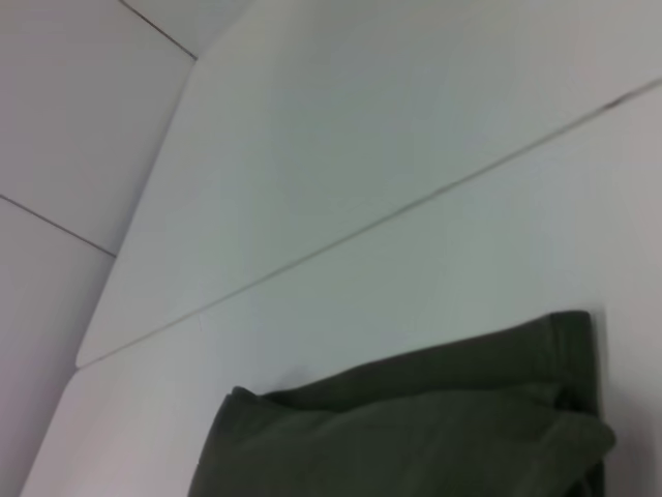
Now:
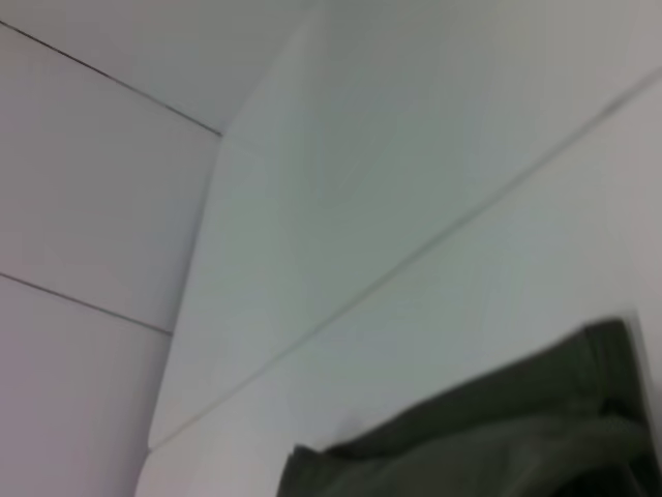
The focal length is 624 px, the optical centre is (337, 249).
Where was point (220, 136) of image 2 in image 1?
[195, 59]
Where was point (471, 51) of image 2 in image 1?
[476, 18]
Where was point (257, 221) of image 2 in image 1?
[222, 155]
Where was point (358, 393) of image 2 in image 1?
[307, 345]
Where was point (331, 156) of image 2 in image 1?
[312, 102]
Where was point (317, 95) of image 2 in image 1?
[304, 35]
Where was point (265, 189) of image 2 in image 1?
[235, 124]
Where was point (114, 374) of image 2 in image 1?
[49, 287]
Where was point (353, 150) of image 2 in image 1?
[336, 99]
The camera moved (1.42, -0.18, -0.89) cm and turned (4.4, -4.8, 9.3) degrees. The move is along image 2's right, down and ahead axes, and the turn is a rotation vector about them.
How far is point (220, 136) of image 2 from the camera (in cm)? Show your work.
Match in image 1: (195, 59)
Lens distortion: small
Without the rotation = (195, 59) rotated by (-4.4, 4.8, -9.3) degrees = (227, 133)
Parallax in x = 227 - 220 = 7 px, too small to triangulate
Estimated depth ≈ 119.9 cm
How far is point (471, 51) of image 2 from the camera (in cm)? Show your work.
Match in image 1: (476, 18)
Lens distortion: small
Without the rotation = (476, 18) rotated by (-4.4, 4.8, -9.3) degrees = (492, 44)
Parallax in x = 492 - 471 = 21 px
Pixels from centre = 492 - 337 = 155 px
Depth = (focal length × move right - pixels from centre × move ahead) / parallax = (624 × 1.42 - 155 × (-0.89)) / 21 = (886.08 - (-137.95)) / 21 = 1024.03 / 21 = 48.8 cm
